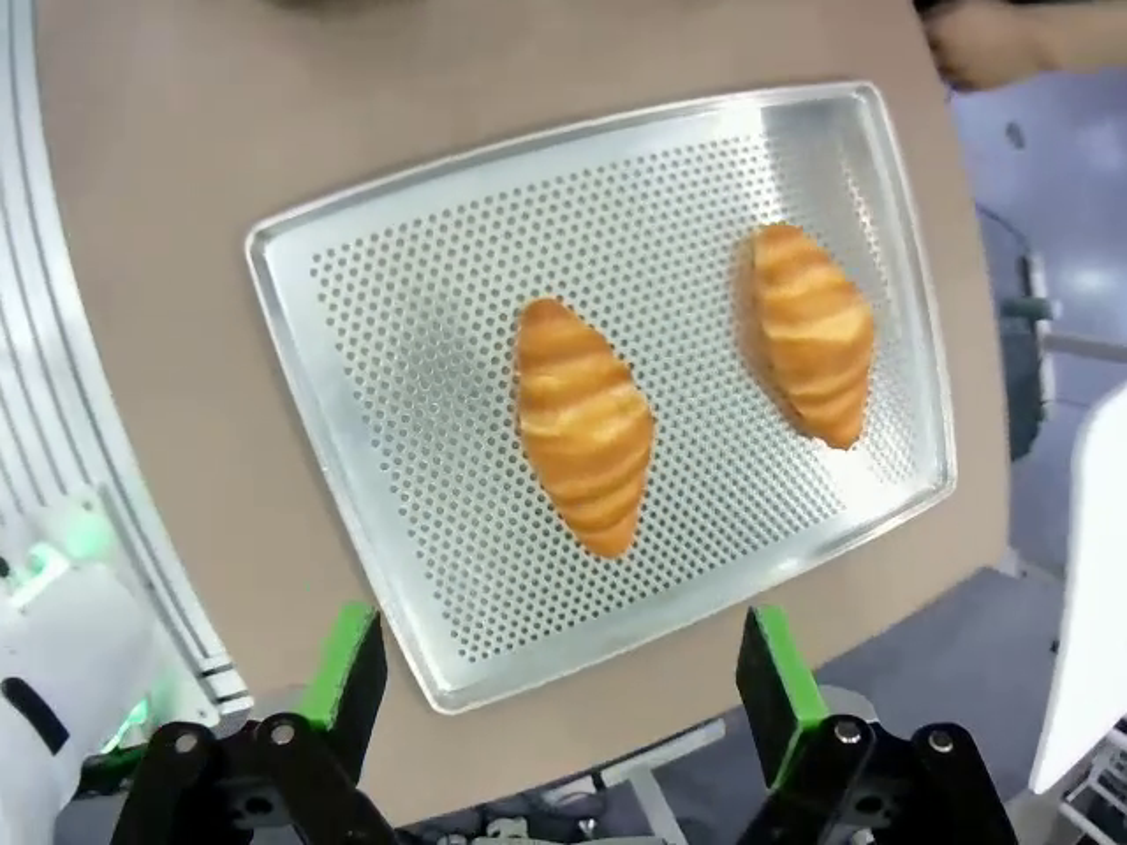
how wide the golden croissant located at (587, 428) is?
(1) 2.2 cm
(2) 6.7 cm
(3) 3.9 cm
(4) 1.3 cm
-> 2
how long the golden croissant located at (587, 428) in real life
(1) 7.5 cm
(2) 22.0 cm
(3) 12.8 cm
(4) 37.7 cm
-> 3
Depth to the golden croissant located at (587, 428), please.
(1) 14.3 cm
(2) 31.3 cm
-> 2
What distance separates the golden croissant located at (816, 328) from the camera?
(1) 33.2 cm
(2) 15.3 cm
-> 1
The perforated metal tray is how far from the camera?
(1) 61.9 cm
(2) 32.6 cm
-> 2
